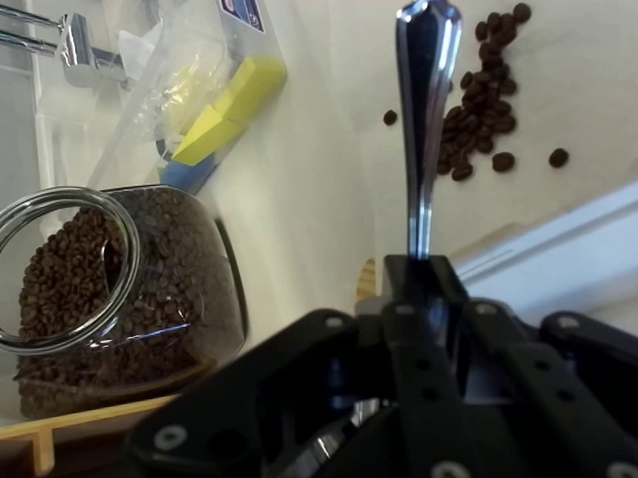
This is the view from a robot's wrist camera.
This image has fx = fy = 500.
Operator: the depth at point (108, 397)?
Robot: 39.2 cm.
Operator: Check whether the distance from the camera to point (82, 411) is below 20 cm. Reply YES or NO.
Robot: NO.
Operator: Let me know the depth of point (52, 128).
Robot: 62.1 cm.
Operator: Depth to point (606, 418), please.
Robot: 8.0 cm.
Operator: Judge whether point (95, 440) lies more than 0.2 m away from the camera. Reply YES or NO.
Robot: YES.
